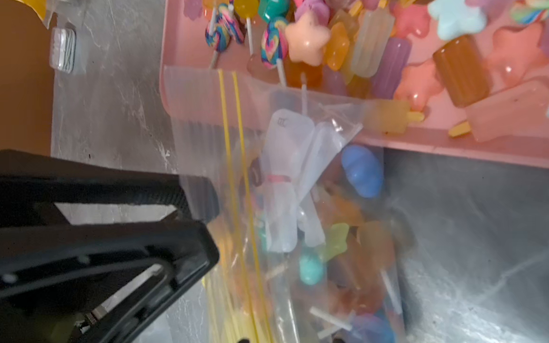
Question: The spot at pixel (135,100): more than 0.2 m from the lens or not? True or false?
Answer: True

Question: The spot at pixel (491,339): more than 0.06 m from the lens or not? True or false?
Answer: True

Question: The spot at pixel (67,241): more than 0.17 m from the lens or not? True or false?
Answer: False

Question: The spot at pixel (228,51): more than 0.41 m from the lens or not? True or false?
Answer: False

Question: The spot at pixel (298,13): more than 0.1 m from the lens or not? True or false?
Answer: True

Question: The spot at pixel (91,130): more than 0.2 m from the lens or not? True or false?
Answer: True

